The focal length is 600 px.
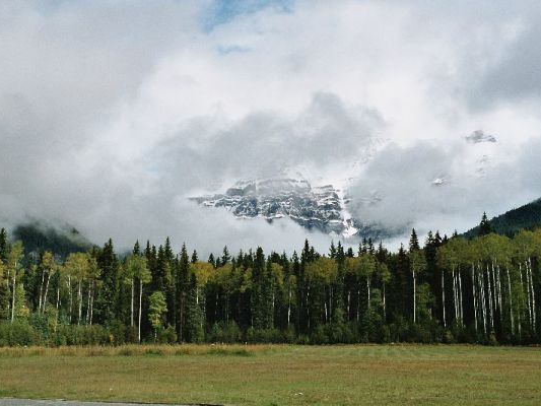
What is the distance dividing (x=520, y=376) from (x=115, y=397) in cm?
2463

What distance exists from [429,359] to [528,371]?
17.0 m

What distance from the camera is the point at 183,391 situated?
1186 inches

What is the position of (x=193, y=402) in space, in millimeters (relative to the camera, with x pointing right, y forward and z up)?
(-3278, 25297, -8481)

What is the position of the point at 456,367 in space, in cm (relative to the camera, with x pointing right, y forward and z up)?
(1388, 4456, -1233)

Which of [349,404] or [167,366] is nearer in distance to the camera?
[349,404]

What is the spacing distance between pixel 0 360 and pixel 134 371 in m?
20.6

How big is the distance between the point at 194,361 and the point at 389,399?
31.4 metres

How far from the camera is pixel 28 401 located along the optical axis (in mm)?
26172

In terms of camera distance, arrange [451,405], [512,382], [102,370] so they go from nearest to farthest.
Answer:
[451,405]
[512,382]
[102,370]

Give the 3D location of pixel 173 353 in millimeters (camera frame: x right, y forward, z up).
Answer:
(-10725, 65513, -16604)

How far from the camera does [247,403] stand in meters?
25.1

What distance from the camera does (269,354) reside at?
68371 mm

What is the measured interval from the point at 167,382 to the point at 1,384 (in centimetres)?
921

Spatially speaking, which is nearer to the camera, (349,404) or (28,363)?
(349,404)

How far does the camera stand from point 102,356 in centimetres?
6233

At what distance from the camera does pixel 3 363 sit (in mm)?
51149

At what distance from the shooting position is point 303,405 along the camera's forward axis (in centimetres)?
2447

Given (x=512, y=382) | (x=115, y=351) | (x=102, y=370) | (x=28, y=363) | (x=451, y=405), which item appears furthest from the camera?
(x=115, y=351)

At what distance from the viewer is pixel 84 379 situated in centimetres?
3651

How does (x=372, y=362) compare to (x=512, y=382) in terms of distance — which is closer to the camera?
(x=512, y=382)

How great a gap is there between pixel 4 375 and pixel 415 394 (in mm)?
27202

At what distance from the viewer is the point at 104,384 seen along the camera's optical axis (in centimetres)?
3336
